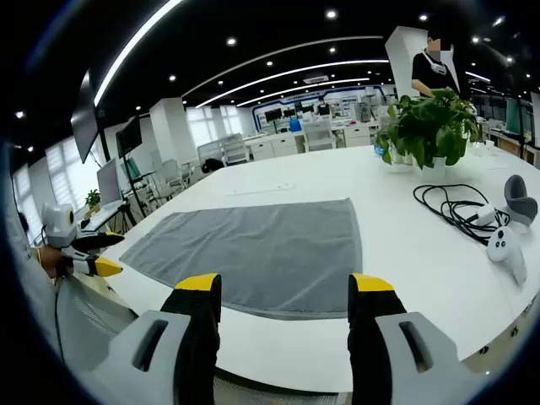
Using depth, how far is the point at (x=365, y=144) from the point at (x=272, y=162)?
About 201.3 cm apart.
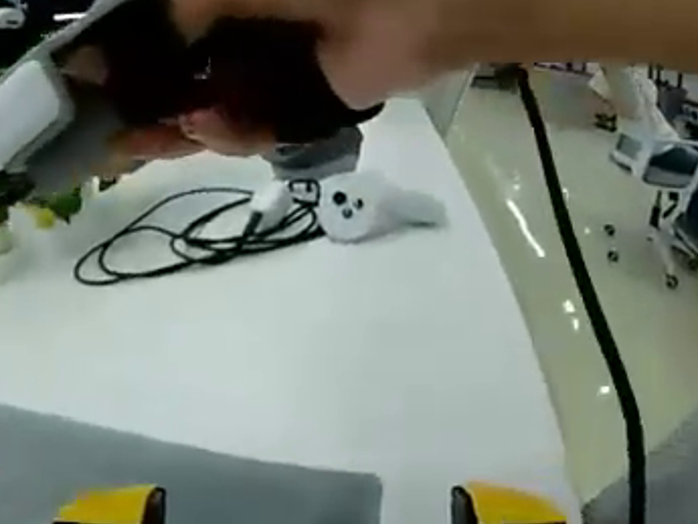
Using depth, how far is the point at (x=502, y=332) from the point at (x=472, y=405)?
About 8.0 cm apart.
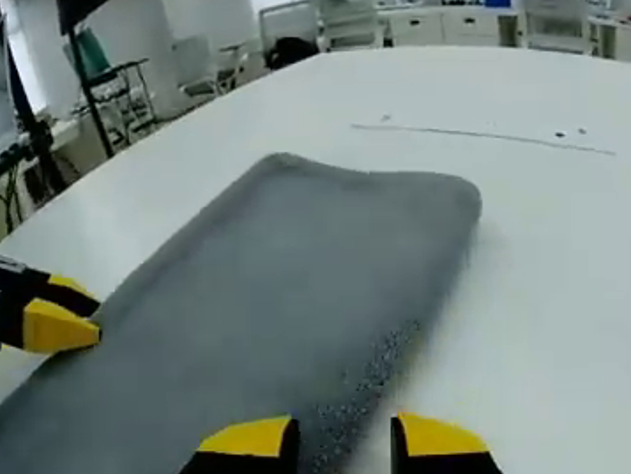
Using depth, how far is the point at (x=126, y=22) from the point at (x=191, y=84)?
About 198.6 cm apart.
